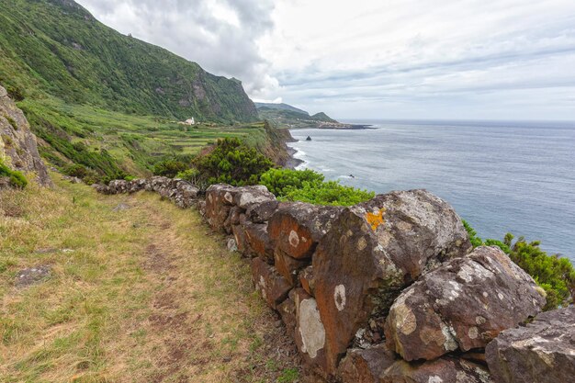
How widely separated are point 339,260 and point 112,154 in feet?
214

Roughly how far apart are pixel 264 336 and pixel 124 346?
307cm

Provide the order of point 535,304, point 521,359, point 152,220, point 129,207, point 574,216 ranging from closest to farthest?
point 521,359 → point 535,304 → point 152,220 → point 129,207 → point 574,216

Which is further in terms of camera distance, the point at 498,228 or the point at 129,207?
the point at 498,228

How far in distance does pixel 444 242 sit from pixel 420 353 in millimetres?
2038

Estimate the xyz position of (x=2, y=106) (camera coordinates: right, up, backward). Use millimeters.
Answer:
(-19466, 5830, -20453)

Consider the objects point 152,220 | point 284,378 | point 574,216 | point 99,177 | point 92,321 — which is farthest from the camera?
point 574,216

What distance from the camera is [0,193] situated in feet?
43.2

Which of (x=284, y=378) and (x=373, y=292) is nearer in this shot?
(x=373, y=292)

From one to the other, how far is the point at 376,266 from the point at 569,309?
2.27 m

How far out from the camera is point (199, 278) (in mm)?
9703

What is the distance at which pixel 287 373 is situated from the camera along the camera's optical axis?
5.91 meters

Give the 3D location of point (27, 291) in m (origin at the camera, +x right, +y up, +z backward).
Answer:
(-6.73, -2.59, -7.75)

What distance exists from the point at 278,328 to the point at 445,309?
456 centimetres

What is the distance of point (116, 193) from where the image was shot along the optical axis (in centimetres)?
2455

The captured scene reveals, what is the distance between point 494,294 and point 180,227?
1349 cm

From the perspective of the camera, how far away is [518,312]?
12.3 feet

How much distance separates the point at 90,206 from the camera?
17625 millimetres

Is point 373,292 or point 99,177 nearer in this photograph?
point 373,292

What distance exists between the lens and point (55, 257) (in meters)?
9.68

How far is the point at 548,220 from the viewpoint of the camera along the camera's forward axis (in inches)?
1629

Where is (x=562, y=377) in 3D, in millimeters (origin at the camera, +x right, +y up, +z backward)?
(2302, -1553, -2508)

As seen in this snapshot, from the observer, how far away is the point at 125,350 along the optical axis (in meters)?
6.45
